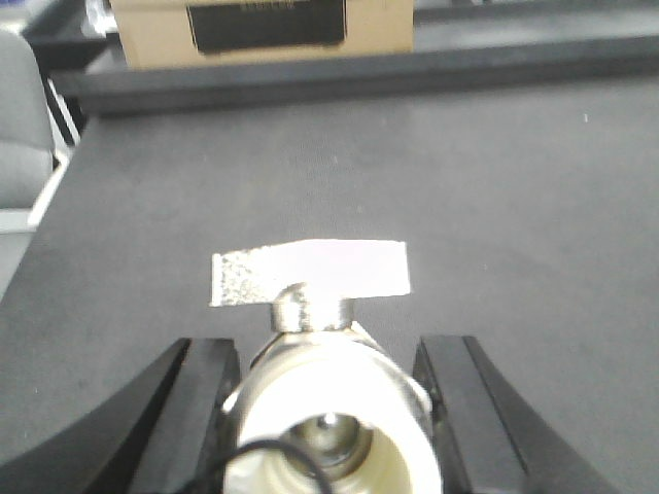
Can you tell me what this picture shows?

A shiny, pale metallic object with a round opening sits between two black gripper fingers, in front of a whitish strip on a dark grey surface.

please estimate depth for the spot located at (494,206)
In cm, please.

67.2

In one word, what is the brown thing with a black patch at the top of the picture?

Box

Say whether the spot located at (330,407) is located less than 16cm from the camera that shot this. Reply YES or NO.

YES.

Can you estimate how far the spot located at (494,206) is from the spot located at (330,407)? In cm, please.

62.9

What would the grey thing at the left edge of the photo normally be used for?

Sitting on

